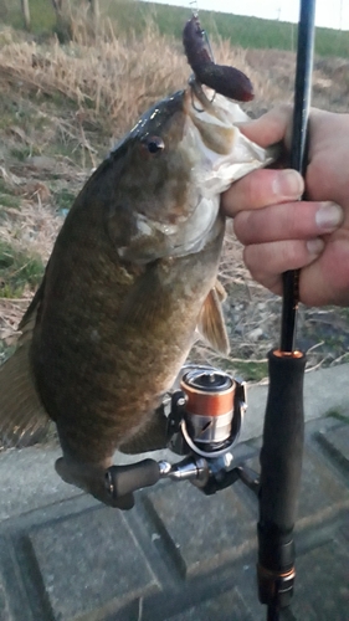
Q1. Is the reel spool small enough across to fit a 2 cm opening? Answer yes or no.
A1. No.

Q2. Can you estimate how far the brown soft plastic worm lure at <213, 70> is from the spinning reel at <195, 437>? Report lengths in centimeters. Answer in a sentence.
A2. The direct distance between the spinning reel at <195, 437> and the brown soft plastic worm lure at <213, 70> works out to 28 cm.

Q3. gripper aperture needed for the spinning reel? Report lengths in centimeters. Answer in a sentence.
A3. Side to side, the width of the spinning reel is about 8 cm.

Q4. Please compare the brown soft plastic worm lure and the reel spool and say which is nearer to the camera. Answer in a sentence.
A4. Between the brown soft plastic worm lure and the reel spool, the one closer to the camera is the brown soft plastic worm lure.

